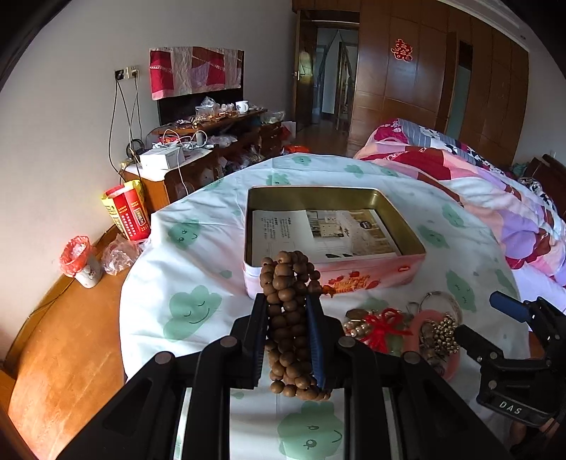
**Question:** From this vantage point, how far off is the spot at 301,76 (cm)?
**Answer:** 260.0

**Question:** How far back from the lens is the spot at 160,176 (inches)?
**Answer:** 36.4

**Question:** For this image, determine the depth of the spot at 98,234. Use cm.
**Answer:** 100.7

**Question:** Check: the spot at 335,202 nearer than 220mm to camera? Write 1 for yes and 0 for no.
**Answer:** 0

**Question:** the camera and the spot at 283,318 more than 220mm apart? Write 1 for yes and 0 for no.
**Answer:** 0

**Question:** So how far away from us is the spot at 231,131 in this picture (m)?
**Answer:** 1.514

